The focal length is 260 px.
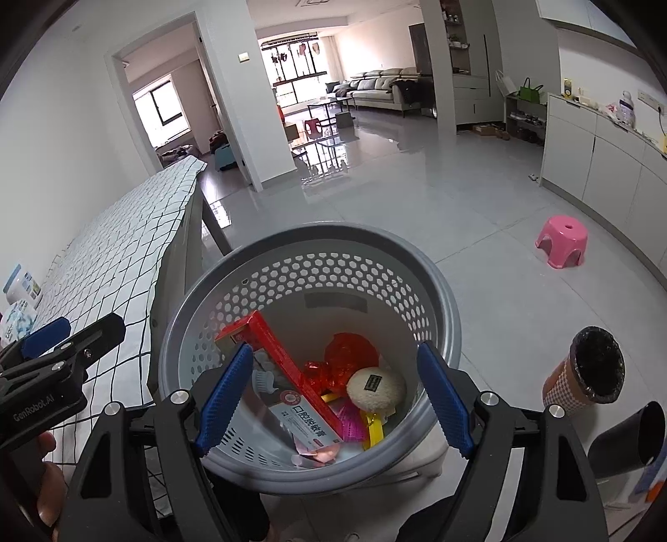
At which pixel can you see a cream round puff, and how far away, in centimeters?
[377,390], 32.0 centimeters

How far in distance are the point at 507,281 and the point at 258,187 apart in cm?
219.5

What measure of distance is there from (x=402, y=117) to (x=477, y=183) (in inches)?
108.41

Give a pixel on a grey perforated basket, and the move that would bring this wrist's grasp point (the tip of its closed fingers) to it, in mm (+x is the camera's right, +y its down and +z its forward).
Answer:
(316, 246), offset (-22, -82, 172)

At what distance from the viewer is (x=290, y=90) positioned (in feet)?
16.36

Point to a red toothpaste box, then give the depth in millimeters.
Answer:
(288, 367), 274 millimeters

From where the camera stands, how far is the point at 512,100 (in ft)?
7.32

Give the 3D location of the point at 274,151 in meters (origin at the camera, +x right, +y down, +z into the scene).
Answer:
(-0.565, -1.250, 2.122)

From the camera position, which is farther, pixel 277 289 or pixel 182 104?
pixel 182 104

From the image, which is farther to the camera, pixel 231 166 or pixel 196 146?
pixel 196 146

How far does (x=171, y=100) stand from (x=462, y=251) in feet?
21.71

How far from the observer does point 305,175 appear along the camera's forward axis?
2321mm

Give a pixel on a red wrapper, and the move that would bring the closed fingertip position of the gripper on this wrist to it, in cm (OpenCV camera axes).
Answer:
[350, 355], offset (2.1, 6.3, 22.6)

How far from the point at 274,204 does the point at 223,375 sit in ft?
6.83

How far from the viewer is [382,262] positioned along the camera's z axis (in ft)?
0.88

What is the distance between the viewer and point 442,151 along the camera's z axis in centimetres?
222.1

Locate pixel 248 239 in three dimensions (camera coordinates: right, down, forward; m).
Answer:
(-0.602, -0.313, 1.705)

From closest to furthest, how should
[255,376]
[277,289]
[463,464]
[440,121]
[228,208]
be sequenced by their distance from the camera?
[255,376], [277,289], [463,464], [228,208], [440,121]

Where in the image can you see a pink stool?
[562,239]

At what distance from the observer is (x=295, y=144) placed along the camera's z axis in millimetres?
3099

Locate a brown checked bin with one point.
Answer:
(588,370)

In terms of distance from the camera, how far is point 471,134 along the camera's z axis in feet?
8.47

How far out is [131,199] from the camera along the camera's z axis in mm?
693
